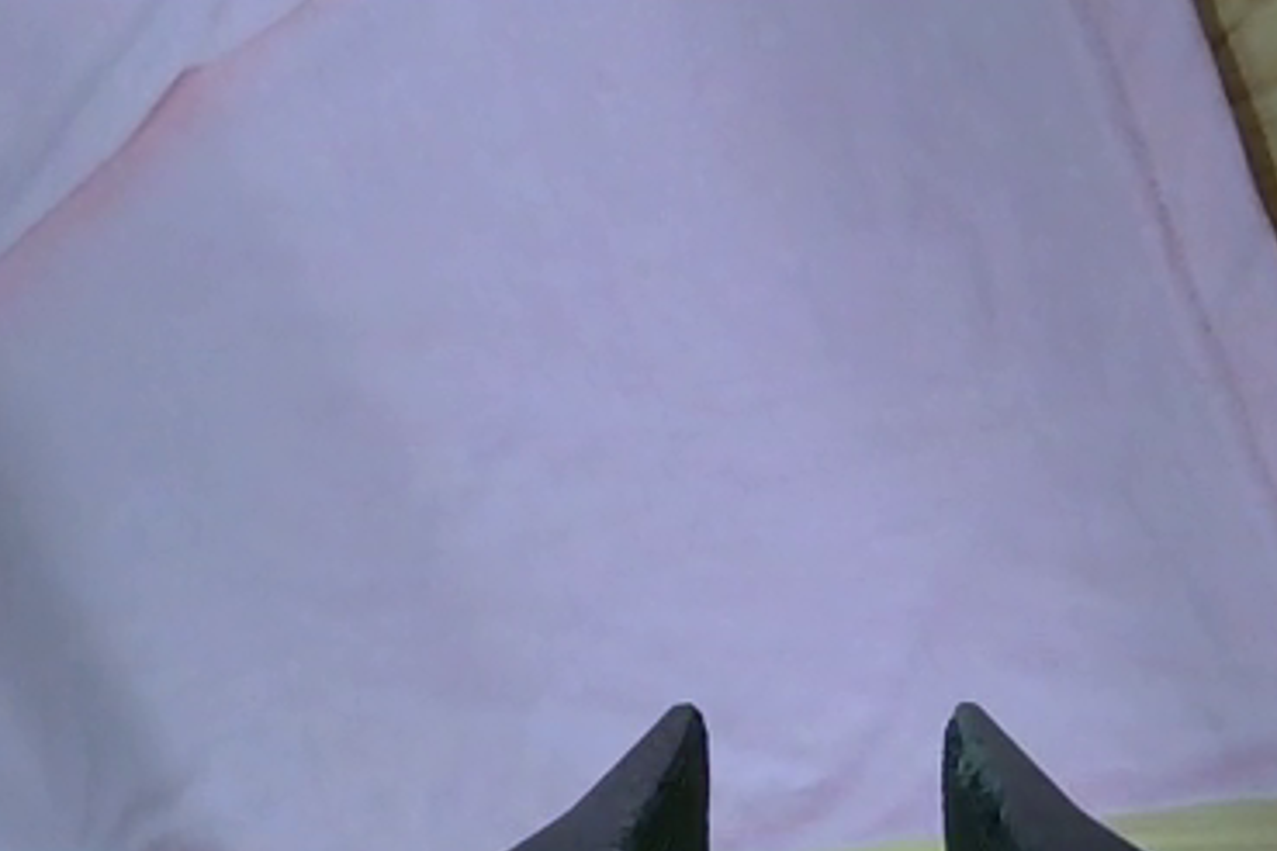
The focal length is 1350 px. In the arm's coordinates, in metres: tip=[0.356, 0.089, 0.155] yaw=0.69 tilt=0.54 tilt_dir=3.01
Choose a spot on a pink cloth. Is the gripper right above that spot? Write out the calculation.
Pink cloth: pixel (448, 247)
Spot straight below the gripper: (1094, 353)
Offset right in the image ≈ -0.150 m
Offset up in the image ≈ 0.007 m
Image right, in the arm's axes = (cos(yaw), sin(yaw)) = (cos(0.69), sin(0.69)) = (0.771, 0.637)
Image up, in the arm's axes = (-sin(yaw), cos(yaw)) = (-0.637, 0.771)
Move = offset right * image right + offset up * image up = -0.150 * (0.771, 0.637) + 0.007 * (-0.637, 0.771) = (-0.120, -0.090) m
New position = tip + move = (0.356, 0.089) + (-0.120, -0.090) = (0.236, -0.001) m
Distance to move = sqrt((-0.120)^2 + (-0.090)^2) = 0.150 m
Lined up (within 0.02 m)? 0.150 >= 0.02, so no
